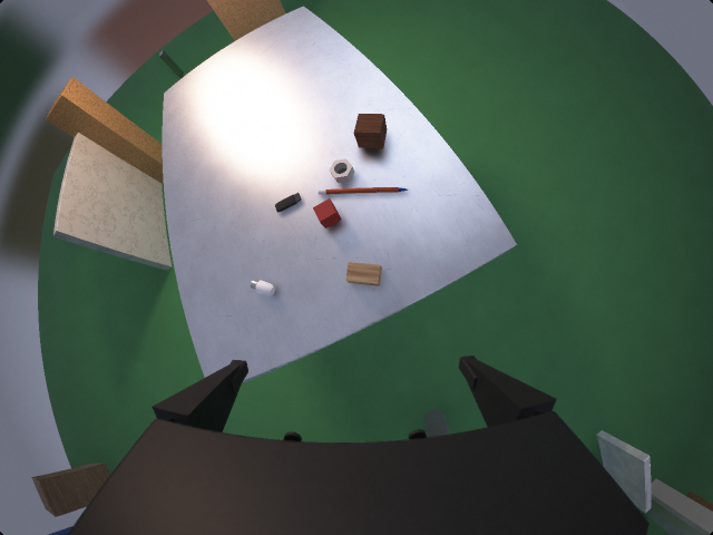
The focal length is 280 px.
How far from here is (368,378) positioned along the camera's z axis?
107.5 centimetres

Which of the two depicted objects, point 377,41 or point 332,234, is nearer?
point 332,234

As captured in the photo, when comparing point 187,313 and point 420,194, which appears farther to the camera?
point 187,313

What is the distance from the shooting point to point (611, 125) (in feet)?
3.391

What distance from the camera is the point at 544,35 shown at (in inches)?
49.10

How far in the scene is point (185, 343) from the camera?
1.284 metres

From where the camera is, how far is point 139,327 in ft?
4.549

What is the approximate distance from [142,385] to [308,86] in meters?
1.923

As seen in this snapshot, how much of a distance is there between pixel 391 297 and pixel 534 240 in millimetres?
1015

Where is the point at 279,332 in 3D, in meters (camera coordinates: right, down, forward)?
(-0.114, 0.096, 0.387)

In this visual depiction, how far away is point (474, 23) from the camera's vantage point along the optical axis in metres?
1.369

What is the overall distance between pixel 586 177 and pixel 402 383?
137.8 centimetres

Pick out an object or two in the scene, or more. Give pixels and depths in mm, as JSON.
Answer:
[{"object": "cube", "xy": [370, 130], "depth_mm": 377}, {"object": "plug", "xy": [263, 288], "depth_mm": 385}, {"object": "nut", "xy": [339, 167], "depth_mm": 415}, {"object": "block", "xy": [363, 273], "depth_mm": 357}, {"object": "pen", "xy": [362, 191], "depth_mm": 397}]

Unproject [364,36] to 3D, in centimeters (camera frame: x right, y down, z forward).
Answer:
(6.0, -167.1, 150.3)

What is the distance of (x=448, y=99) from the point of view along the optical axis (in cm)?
126.1

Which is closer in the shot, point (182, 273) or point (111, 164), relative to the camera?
point (182, 273)

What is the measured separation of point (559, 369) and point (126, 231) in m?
2.215

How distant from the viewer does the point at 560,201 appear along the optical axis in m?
1.043
